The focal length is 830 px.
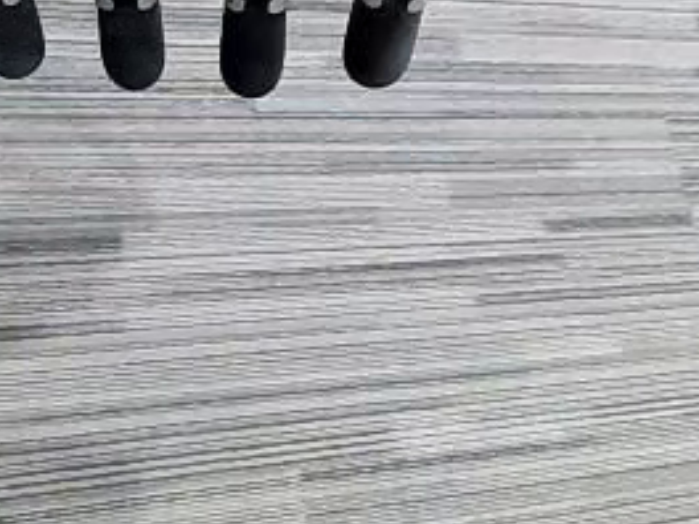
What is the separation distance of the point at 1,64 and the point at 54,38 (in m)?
0.576

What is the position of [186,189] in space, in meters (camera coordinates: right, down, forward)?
(-0.134, -0.060, 0.674)

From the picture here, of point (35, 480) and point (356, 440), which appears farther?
point (356, 440)

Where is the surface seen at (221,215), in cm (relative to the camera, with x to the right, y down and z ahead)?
(-10.7, -3.8, 68.1)

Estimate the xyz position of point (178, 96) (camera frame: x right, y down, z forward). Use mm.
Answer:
(-145, -141, 695)

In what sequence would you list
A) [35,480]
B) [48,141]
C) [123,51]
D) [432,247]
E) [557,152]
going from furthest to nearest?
[557,152], [432,247], [48,141], [35,480], [123,51]

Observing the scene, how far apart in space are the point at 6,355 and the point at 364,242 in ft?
1.030

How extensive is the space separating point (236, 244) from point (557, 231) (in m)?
0.313

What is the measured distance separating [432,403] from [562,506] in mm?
139

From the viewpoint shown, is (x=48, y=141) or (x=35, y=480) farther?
(x=48, y=141)

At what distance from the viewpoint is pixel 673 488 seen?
2.612 ft

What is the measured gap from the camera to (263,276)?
0.683 m

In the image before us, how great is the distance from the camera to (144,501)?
0.596 meters

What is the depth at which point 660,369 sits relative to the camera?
826 millimetres

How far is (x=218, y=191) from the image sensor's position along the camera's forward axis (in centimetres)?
68.7

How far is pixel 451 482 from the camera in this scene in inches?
27.79

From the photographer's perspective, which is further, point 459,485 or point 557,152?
point 557,152

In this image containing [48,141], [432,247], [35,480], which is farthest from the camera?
[432,247]

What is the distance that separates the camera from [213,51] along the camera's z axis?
2.368 feet

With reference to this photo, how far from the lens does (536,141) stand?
84.0 cm

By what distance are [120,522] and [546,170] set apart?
50.8 centimetres

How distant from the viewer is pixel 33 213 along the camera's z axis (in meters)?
0.615

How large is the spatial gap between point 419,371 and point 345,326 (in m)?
0.074
